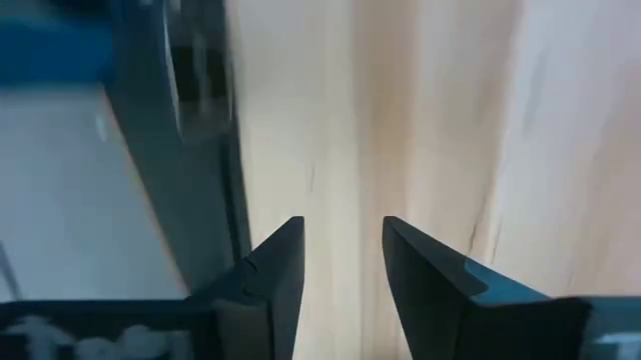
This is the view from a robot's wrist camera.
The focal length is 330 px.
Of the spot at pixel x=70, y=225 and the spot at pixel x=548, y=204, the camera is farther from the spot at pixel x=70, y=225.
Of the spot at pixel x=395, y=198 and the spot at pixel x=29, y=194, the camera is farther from the spot at pixel x=29, y=194.
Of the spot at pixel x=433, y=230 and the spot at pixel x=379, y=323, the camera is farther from the spot at pixel x=379, y=323.
